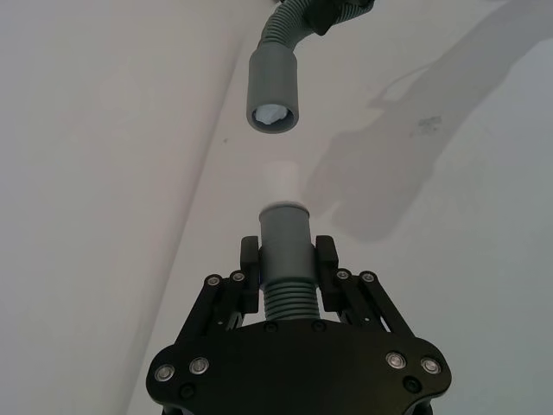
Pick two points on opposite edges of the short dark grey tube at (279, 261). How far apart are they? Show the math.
Real size ≈ 2.5 cm
Edges: (260, 263), (314, 259)
Size in pixels = sqrt((314 - 260)^2 + (263 - 259)^2) = 54 px
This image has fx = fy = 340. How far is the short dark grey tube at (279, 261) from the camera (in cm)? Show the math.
Depth = focal length * real size / size in pixels = 340 * 2.5 / 54 = 15.7 cm
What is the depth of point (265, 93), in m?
0.176
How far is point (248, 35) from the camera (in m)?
0.787
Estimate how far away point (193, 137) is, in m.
0.568
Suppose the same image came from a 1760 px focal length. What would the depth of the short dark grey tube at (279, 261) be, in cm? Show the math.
Depth = focal length * real size / size in pixels = 1760 * 2.5 / 54 = 81.5 cm
